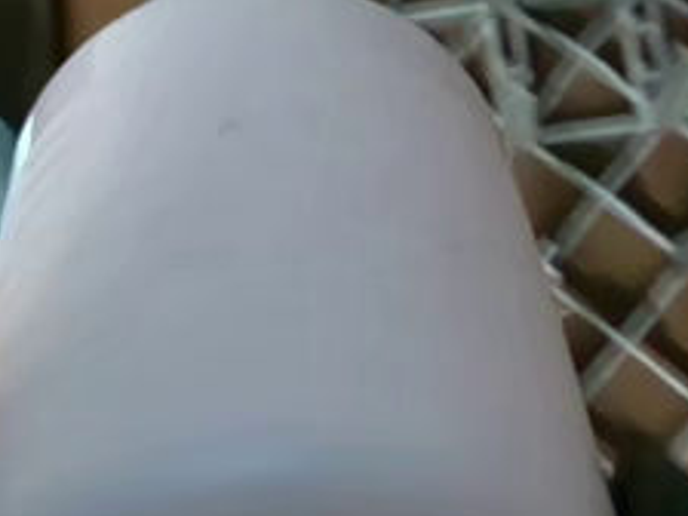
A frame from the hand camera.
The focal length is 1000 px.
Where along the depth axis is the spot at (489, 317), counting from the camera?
88 mm
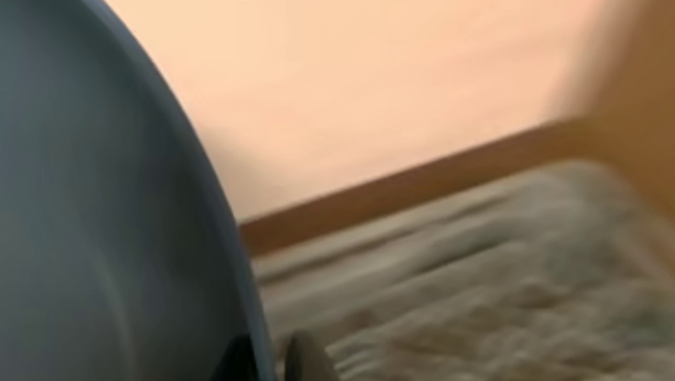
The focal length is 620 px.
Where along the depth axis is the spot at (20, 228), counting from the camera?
134 mm
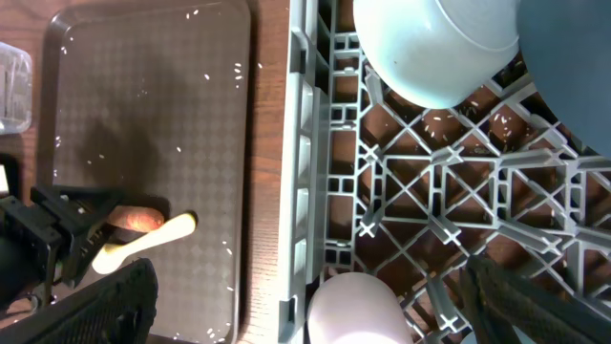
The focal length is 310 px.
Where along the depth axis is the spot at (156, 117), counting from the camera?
365 mm
